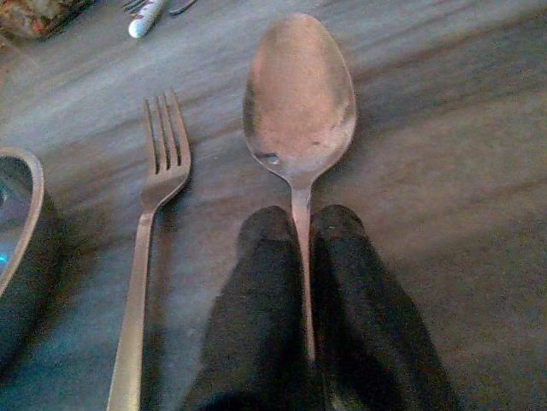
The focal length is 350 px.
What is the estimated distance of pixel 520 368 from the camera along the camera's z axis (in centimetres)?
6.8

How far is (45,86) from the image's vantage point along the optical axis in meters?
0.271

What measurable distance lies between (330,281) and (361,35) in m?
0.121

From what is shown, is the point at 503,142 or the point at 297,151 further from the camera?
the point at 297,151

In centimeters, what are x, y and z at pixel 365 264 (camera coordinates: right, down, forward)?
(2.0, 1.3, 7.5)

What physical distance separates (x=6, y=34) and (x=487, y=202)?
1.584ft

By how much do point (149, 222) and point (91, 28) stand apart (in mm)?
284

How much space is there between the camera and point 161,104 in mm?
181

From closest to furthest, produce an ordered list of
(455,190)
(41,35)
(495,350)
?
(495,350), (455,190), (41,35)

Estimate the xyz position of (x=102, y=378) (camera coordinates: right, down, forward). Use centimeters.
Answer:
(-5.1, 5.2, 10.2)

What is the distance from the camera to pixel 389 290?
0.233 ft

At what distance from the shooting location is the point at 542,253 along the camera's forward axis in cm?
7.8

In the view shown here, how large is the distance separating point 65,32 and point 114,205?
0.296 metres

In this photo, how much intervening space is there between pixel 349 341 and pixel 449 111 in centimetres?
8.4

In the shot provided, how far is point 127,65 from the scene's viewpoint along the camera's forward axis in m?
0.233

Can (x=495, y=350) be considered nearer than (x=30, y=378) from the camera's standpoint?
Yes

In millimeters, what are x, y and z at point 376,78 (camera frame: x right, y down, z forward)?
(39, -47, 130)

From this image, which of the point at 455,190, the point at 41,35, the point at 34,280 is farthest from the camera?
the point at 41,35

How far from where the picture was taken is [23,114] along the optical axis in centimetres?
25.5

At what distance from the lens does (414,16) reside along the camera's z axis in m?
0.144

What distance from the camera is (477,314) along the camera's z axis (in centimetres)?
7.6

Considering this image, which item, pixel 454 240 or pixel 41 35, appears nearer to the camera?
pixel 454 240

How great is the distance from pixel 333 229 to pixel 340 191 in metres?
0.023
